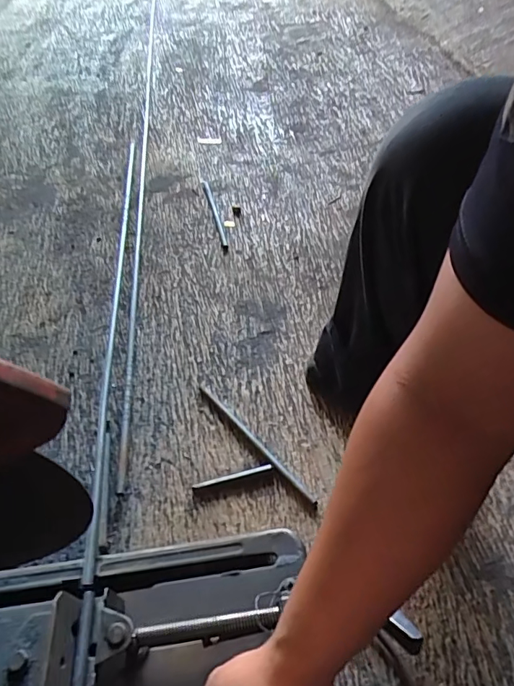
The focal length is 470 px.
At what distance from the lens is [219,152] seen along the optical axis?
1.23m

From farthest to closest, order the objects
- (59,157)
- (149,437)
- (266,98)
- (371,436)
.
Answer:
(266,98)
(59,157)
(149,437)
(371,436)

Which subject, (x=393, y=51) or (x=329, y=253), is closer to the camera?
(x=329, y=253)

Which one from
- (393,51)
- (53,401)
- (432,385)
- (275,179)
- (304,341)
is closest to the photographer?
(53,401)

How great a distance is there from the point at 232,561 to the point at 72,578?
0.17 m

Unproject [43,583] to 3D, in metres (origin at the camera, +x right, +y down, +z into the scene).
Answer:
(-0.231, 0.260, 0.506)

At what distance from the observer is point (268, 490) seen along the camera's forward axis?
24.81 inches

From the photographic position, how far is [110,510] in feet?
2.04

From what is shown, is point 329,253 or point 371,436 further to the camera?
point 329,253

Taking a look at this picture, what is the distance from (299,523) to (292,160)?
35.52 inches

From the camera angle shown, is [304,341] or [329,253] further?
[329,253]

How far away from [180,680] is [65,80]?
1.80 meters

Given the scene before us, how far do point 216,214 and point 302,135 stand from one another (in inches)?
15.93

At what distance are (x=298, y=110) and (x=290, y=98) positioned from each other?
0.08m

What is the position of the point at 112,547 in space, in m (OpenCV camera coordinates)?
(-0.181, 0.258, 0.589)

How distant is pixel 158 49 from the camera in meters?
1.78

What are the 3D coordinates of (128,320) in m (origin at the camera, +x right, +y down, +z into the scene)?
(-0.232, -0.040, 0.845)

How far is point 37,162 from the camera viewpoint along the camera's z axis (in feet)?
4.04

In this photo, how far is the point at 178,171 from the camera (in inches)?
46.47

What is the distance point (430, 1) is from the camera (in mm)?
1802

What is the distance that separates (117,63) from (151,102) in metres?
0.48

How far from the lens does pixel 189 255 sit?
37.26 inches

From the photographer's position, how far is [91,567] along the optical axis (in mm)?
515
